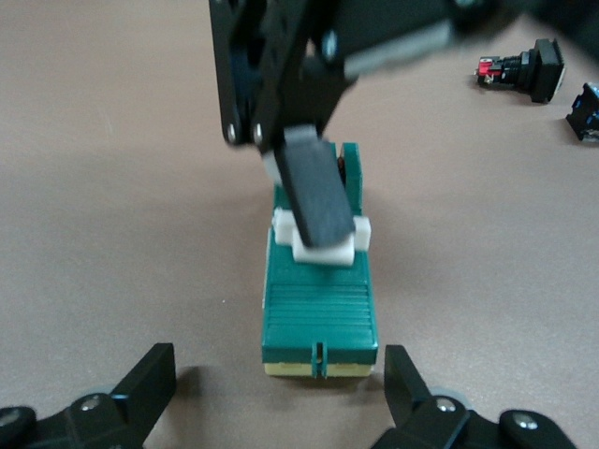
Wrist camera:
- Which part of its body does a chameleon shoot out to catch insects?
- Its long, sticky tongue
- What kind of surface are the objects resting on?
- A plain, smooth beige-grey surface
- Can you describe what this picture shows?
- A black robotic arm reaches down to touch a white piece on a green and cream part, with black gripper fingers at the bottom and two small black components at the upper right.
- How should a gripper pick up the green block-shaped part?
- Grip it firmly but gently by its two long sides, keeping clear of the white piece on top.
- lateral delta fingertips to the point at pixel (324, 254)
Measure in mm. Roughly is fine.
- right by 19 mm
